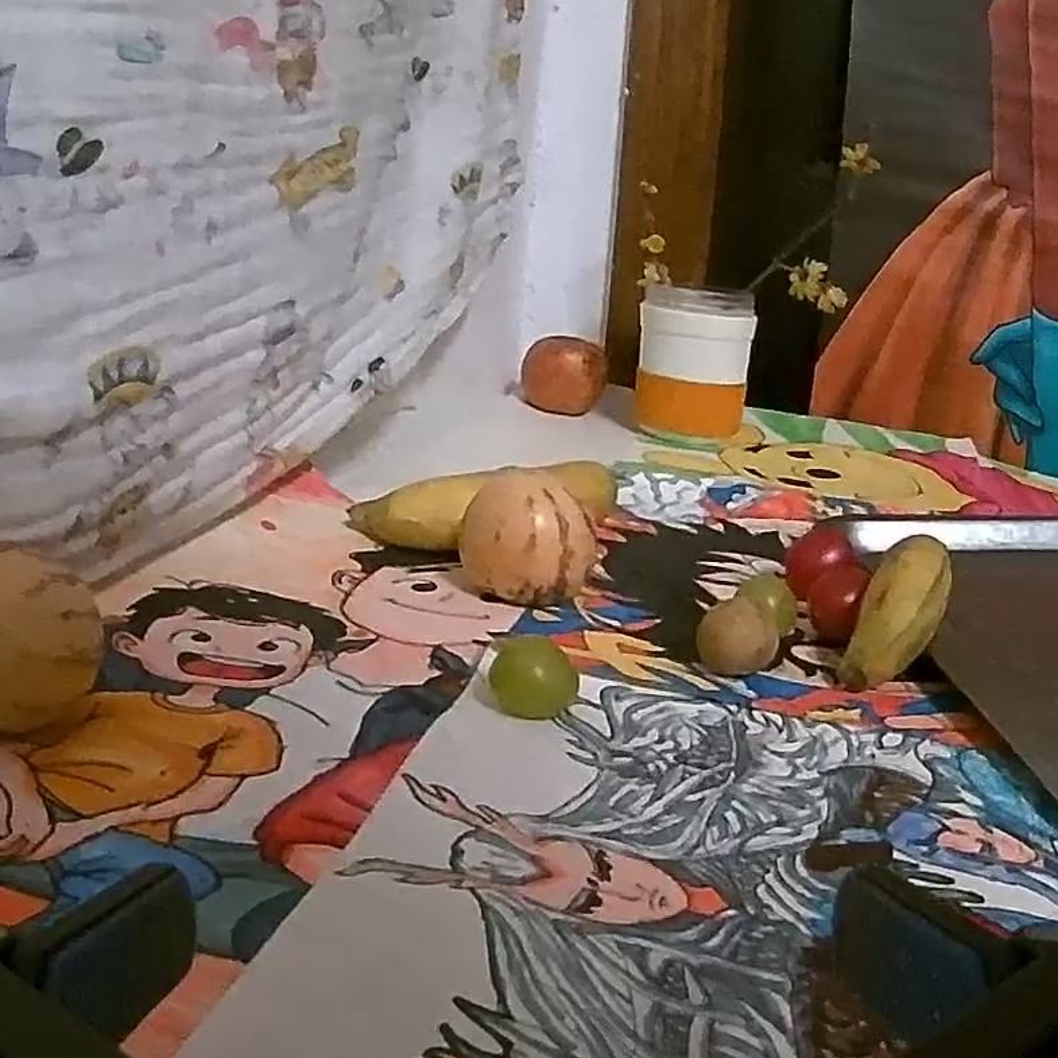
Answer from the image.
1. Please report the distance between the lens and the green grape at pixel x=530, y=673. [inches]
11.6 inches.
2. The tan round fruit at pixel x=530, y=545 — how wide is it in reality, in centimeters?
5.2 centimeters.
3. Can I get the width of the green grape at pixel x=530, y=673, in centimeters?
2.6 centimeters.
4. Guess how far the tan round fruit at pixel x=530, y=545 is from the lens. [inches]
14.4 inches.
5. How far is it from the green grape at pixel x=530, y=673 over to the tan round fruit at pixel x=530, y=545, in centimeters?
8.4 centimeters.
